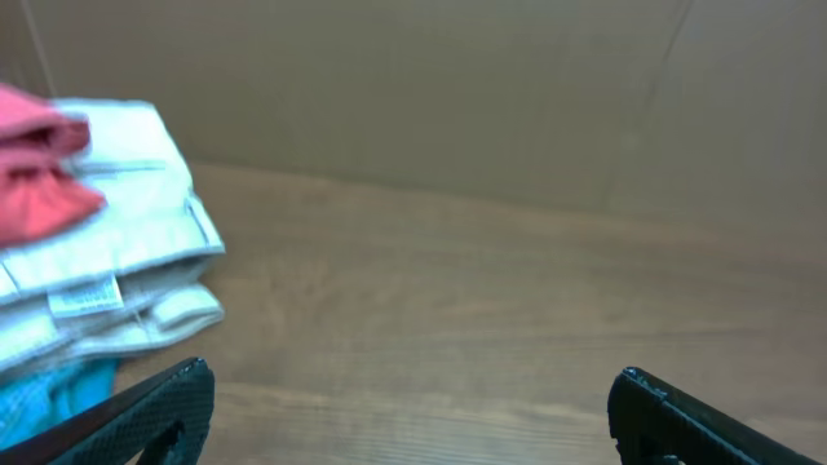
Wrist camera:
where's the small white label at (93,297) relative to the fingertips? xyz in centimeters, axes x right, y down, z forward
(-20.9, 0.8, 17.5)
